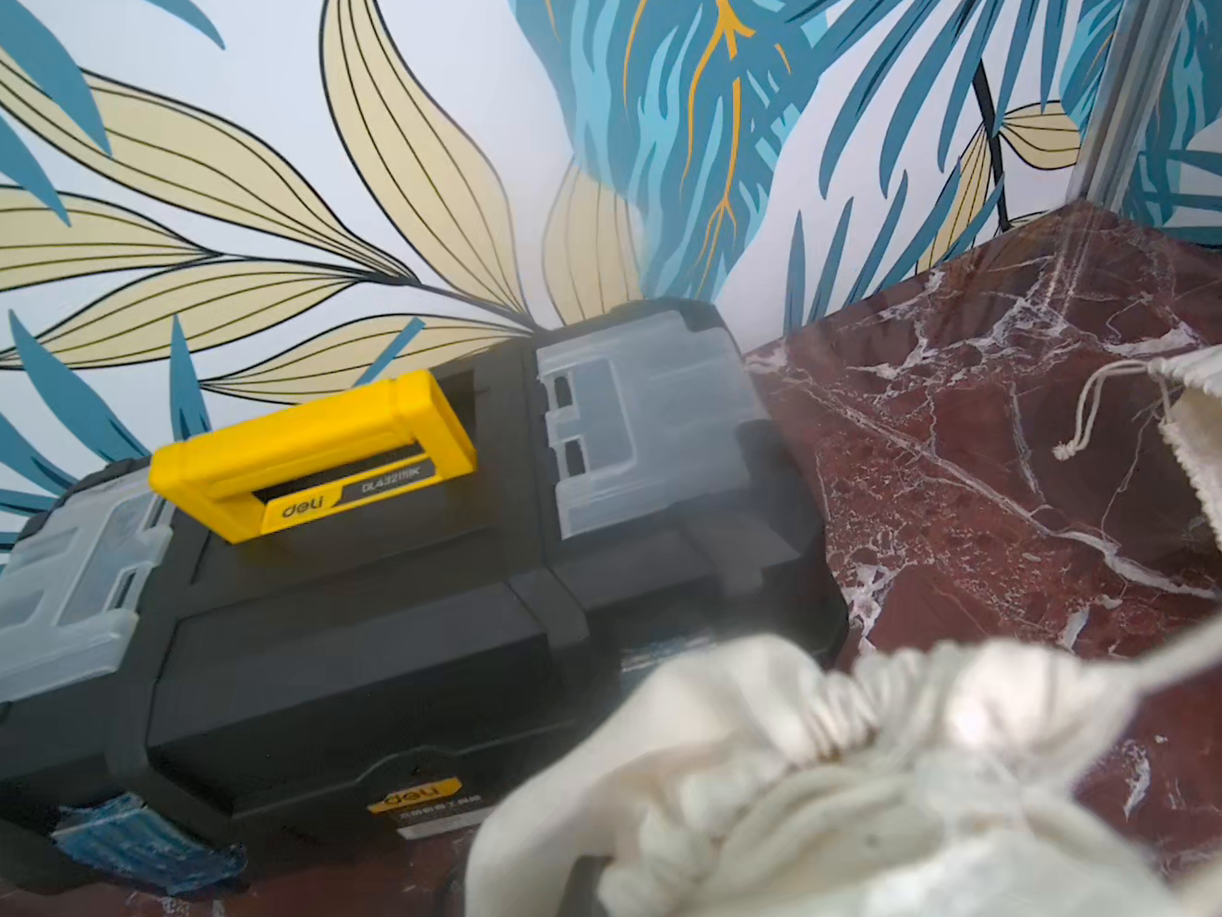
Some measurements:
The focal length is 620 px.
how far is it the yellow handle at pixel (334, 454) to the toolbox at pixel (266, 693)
95 millimetres.
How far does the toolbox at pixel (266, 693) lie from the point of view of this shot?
249 millimetres.
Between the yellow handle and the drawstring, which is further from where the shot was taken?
The drawstring.
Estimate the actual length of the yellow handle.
125 millimetres.
